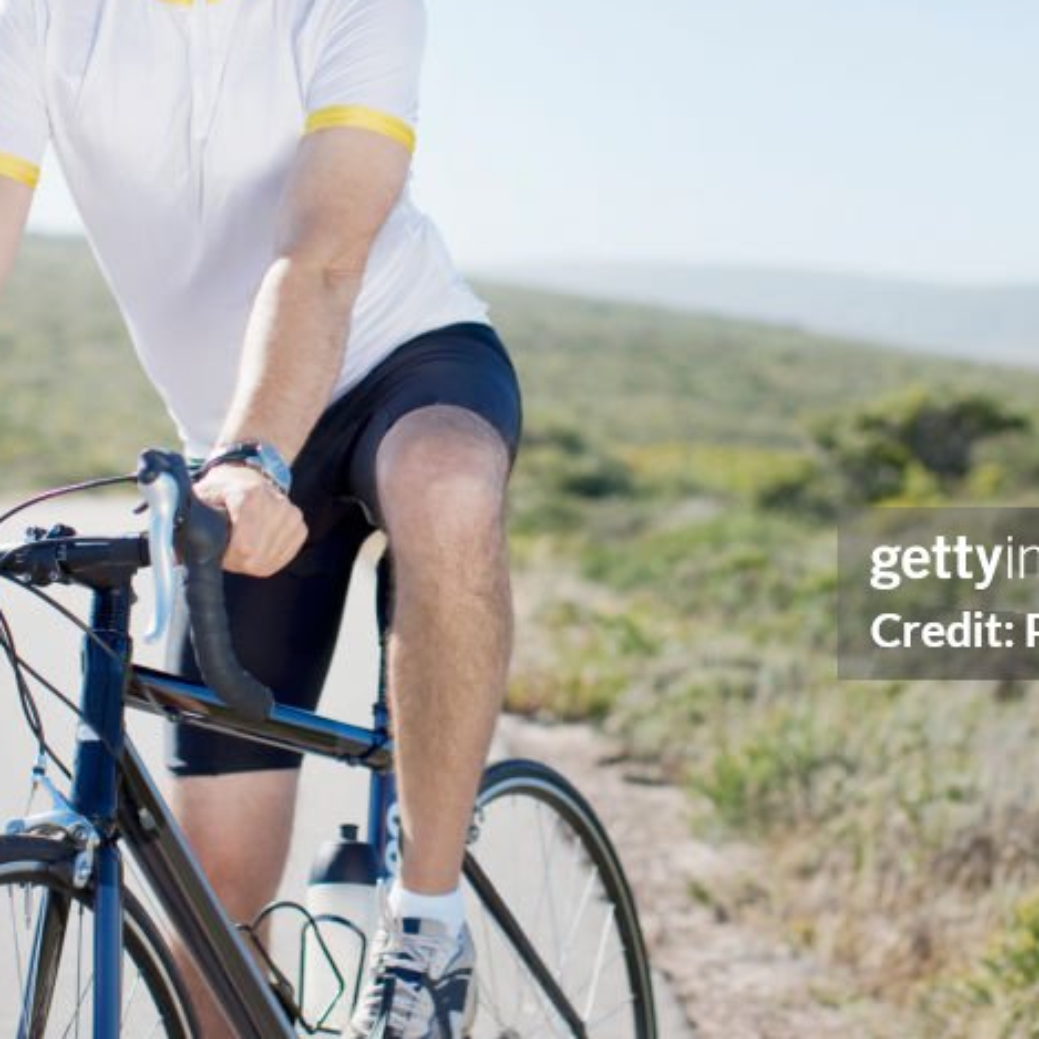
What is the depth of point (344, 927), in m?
2.809
